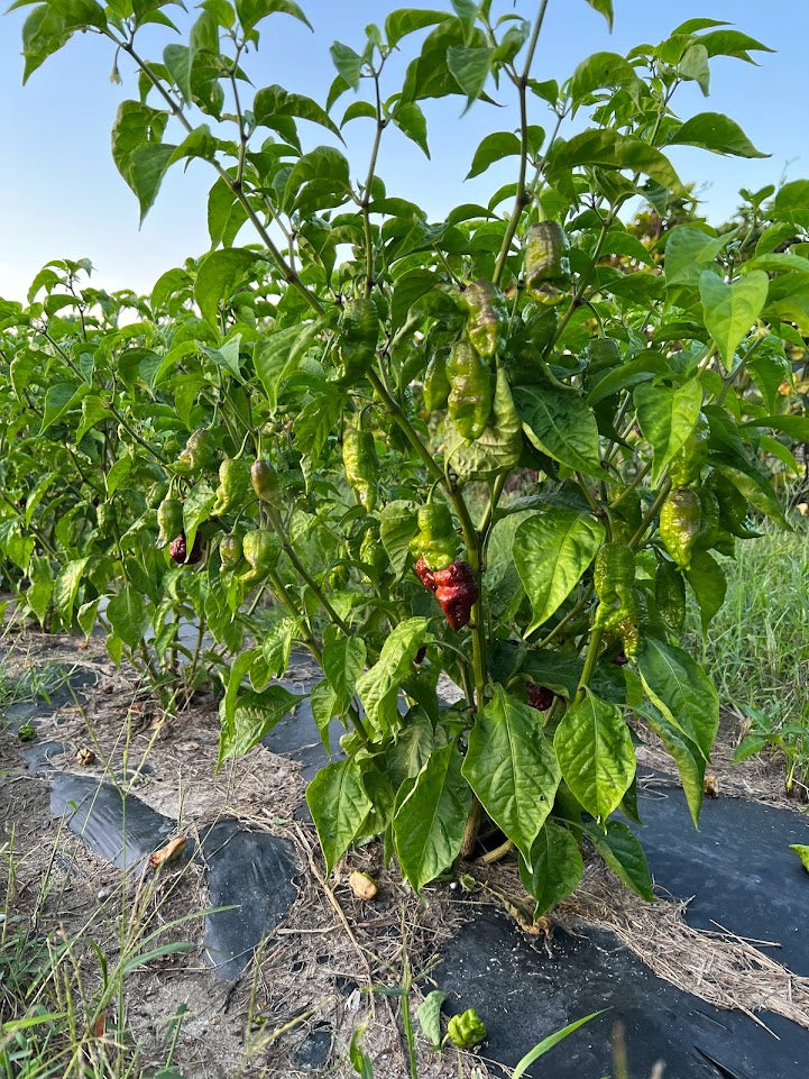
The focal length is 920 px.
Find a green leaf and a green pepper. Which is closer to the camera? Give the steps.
Green leaf: pixel (512, 769), depth ≈ 59.8 cm
Green pepper: pixel (468, 390), depth ≈ 50.9 cm
Depths: 50.9 < 59.8
Closer to the camera: green pepper
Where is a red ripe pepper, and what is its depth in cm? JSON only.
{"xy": [456, 593], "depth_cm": 58.9}
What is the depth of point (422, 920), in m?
0.75
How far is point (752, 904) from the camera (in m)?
0.79
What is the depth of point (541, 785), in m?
0.59
